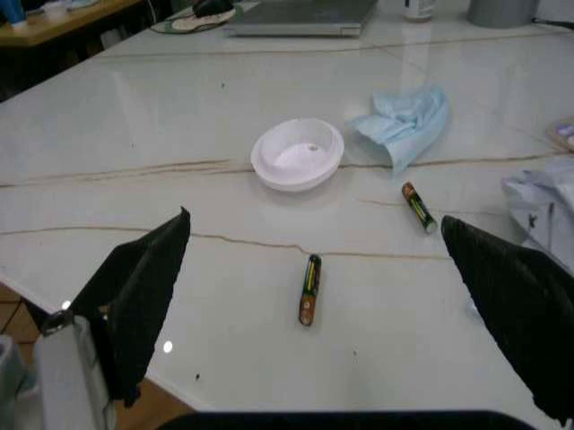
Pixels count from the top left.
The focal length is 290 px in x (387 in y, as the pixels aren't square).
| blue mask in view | Yes |
